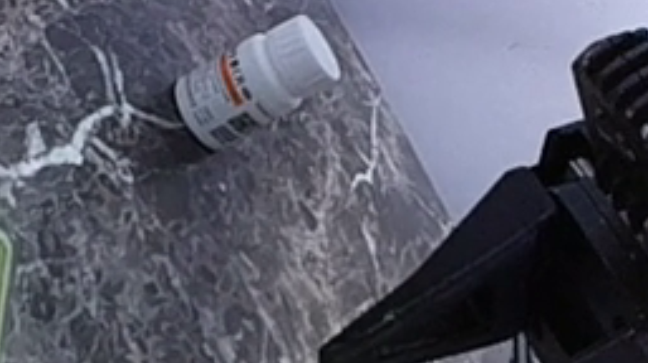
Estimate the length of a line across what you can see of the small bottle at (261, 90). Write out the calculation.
Actual span ~ 2.9 cm
Edge pixels: (238, 51), (276, 116)
Span in pixels = sqrt((276 - 238)**2 + (116 - 51)**2) = 75 px
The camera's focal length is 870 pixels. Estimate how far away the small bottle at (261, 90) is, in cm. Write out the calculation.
Distance from the camera = focal length * actual span / span in pixels = 870 * 2.9 / 75 = 33.6 cm
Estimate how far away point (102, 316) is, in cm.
23.6
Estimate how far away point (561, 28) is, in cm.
66.8
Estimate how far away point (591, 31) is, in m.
0.661
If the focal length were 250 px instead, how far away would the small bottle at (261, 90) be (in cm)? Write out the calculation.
Distance from the camera = focal length * actual span / span in pixels = 250 * 2.9 / 75 = 9.7 cm
